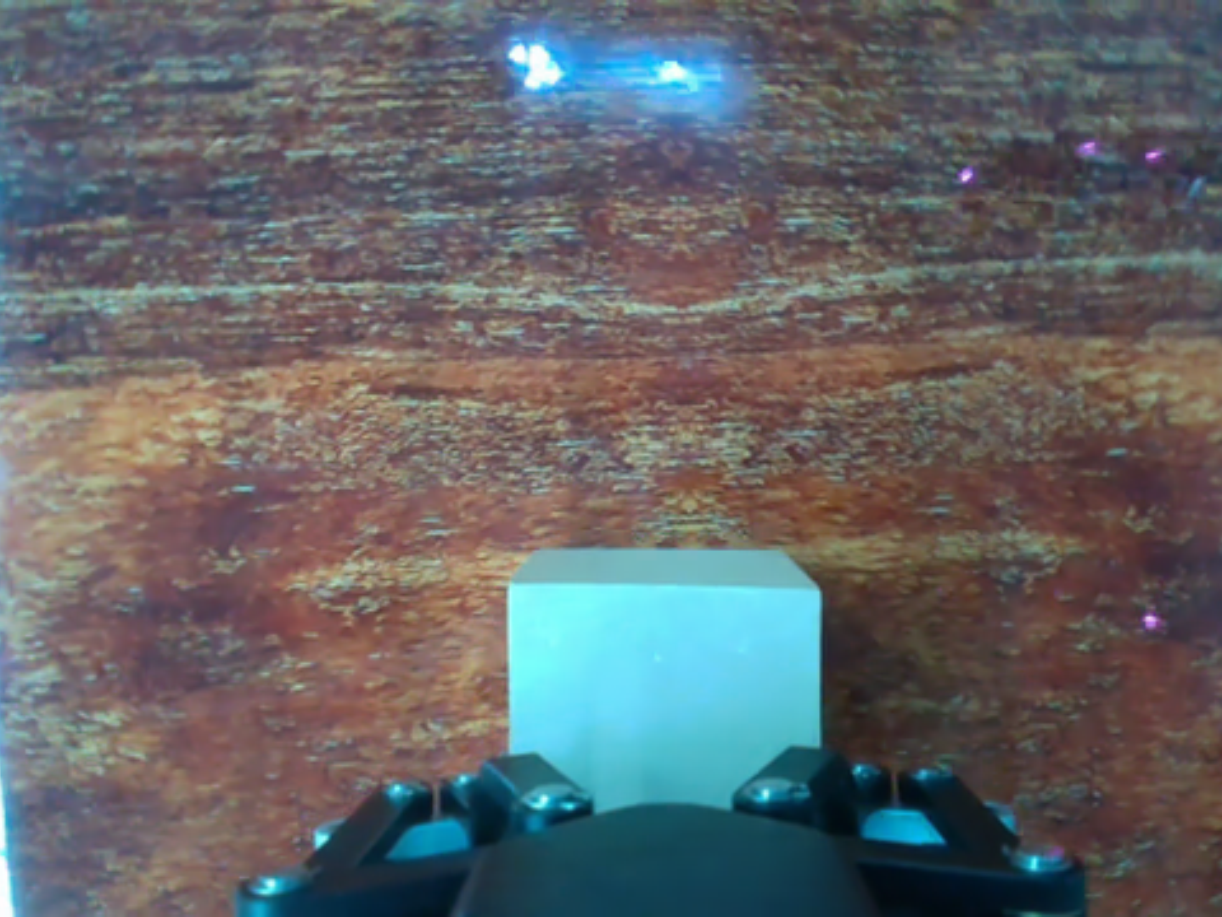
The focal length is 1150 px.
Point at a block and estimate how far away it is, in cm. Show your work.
Location: (663, 635)
Opposite edges: (510, 680), (818, 680)
Span in pixels = 818 − 510 = 308 px
True span ≈ 4.7 cm
Depth = focal length × true span / span in pixels = 1150 × 4.7 / 308 = 17.5 cm
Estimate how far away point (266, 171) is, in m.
0.275
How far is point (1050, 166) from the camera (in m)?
0.284
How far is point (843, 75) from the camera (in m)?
0.282
